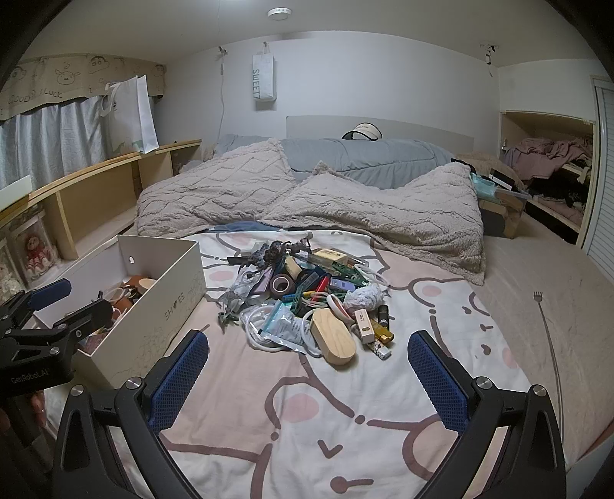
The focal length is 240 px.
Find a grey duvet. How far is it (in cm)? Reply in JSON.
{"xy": [365, 157], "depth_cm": 89.2}
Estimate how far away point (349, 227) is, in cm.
60.5
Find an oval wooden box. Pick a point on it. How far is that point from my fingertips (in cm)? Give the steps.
Where the fingertips would meet: at (310, 329), depth ≈ 12.9 cm
Oval wooden box: at (332, 340), depth ≈ 30.7 cm
Ahead = object depth - fingertip depth = 30.7 - 12.9 = 17.8 cm
Right of the fingertips ≈ 3.1 cm
Down from the fingertips ≈ 6.5 cm
Total distance = sqrt(ahead^2 + right^2 + down^2) = sqrt(17.8^2 + 3.1^2 + 6.5^2) = 19.2 cm
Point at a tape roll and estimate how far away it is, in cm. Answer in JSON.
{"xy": [282, 285], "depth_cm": 42.2}
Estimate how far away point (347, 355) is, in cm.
29.2
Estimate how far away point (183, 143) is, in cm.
103.7
